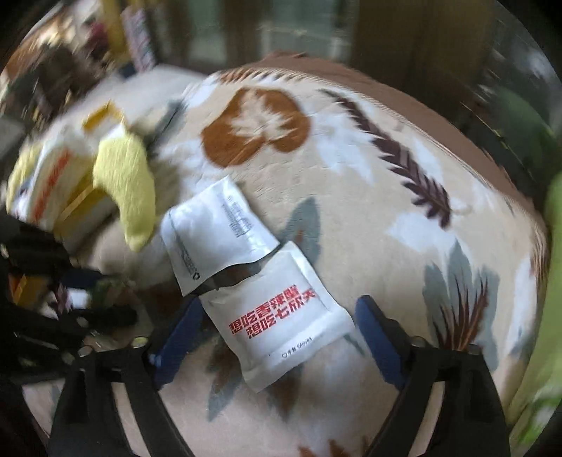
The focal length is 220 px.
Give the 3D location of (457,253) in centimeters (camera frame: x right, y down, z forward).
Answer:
(16.7, 1.5, 15.0)

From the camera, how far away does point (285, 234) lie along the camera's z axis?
15.5 centimetres

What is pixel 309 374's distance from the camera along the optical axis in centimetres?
11.6

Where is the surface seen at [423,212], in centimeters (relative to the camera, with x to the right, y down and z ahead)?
(13.4, -2.4, 16.7)

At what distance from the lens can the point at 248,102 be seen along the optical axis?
0.211m

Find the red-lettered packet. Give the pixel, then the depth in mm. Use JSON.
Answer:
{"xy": [281, 323], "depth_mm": 124}

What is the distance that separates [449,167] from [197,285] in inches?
11.60

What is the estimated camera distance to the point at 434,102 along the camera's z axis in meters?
0.439

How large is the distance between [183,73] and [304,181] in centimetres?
183.2

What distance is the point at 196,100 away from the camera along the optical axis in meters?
0.232

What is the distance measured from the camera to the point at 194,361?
0.116 meters

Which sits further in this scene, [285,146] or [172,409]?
[285,146]

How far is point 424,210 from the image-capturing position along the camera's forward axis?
16.8 cm

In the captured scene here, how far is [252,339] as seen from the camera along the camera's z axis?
0.121m

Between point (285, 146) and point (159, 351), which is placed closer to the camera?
point (159, 351)

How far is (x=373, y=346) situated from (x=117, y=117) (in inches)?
12.75

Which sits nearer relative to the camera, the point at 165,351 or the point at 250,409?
the point at 165,351

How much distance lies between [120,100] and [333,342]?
2.038m
